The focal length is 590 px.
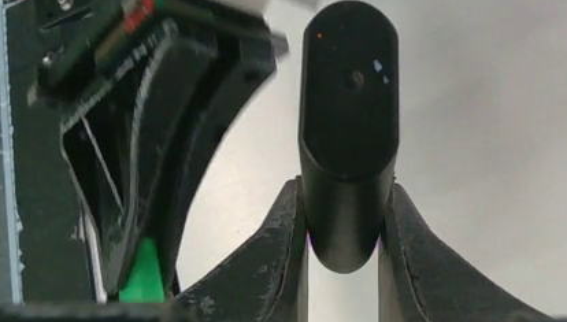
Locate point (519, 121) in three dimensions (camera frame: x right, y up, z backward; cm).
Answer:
(15.5, 2.6, -37.2)

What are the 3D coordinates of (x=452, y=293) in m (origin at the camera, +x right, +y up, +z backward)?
(0.023, -0.018, -0.080)

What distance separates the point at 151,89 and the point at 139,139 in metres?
0.02

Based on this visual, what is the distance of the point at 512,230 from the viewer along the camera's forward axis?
354mm

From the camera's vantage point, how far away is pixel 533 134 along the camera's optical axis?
36.6cm

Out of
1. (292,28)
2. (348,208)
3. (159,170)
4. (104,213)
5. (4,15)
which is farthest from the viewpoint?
(4,15)

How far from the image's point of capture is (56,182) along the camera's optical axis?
19.28 inches

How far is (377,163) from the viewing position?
86 mm

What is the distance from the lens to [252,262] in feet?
0.31

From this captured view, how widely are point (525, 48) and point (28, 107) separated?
407mm

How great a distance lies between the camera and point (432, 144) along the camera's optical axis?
0.39 meters

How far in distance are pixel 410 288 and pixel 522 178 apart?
308 mm

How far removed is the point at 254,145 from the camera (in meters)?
0.44

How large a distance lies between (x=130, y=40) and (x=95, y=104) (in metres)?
0.04

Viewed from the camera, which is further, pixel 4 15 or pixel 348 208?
pixel 4 15

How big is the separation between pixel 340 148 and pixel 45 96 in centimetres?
22.4

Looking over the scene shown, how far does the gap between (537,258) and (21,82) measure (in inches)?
17.55

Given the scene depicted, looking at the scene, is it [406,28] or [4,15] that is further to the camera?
[4,15]

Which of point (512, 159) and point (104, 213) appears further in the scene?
point (512, 159)

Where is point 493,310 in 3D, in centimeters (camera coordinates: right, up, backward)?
(2.7, -1.9, -7.3)

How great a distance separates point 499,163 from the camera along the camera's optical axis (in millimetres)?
369

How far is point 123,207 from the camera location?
0.27m

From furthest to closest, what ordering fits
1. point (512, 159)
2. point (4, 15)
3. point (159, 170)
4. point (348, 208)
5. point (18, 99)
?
point (4, 15) > point (18, 99) > point (512, 159) > point (159, 170) > point (348, 208)
